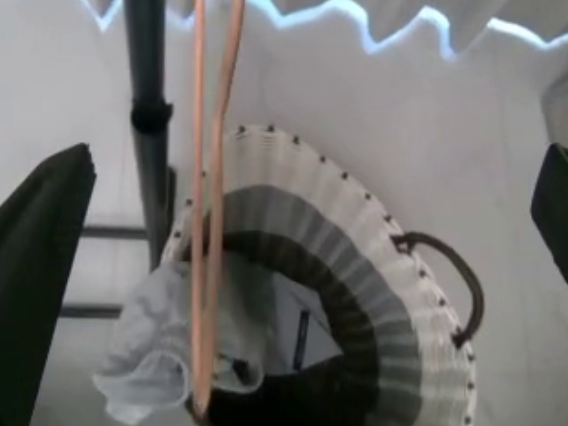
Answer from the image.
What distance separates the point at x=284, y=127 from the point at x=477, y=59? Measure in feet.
Somewhere around 1.6 ft.

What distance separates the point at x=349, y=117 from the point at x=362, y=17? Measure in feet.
Somewhere around 0.8 ft.

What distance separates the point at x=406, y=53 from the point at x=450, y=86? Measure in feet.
Somewhere around 0.4 ft.

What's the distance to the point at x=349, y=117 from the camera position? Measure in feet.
4.1 ft from the camera.

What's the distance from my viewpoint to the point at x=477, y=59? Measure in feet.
Depth: 4.4 ft.

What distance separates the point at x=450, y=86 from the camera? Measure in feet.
Depth: 4.3 ft.

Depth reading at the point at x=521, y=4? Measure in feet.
The depth is 4.0 ft.

